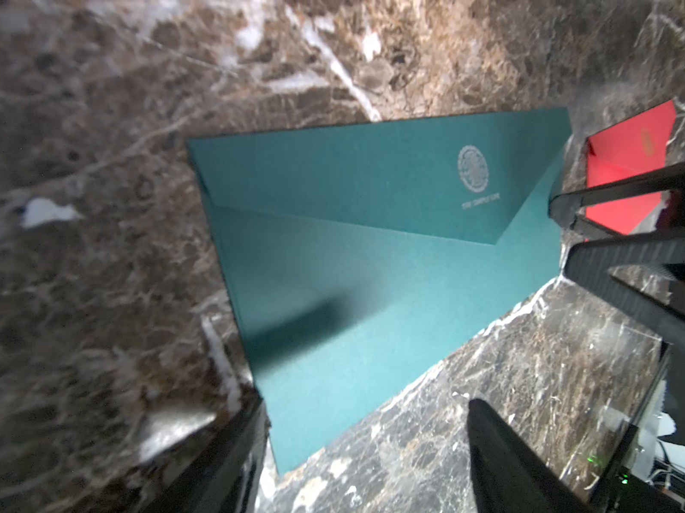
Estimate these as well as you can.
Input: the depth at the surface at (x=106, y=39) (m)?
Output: around 0.066 m
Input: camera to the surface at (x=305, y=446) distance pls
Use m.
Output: around 0.113 m
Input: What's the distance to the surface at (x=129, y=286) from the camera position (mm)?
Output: around 76 mm
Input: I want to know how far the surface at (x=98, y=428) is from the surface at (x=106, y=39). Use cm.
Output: around 8.8 cm
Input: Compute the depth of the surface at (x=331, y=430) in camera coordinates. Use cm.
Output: around 11.8 cm
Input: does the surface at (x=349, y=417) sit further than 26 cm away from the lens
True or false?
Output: false
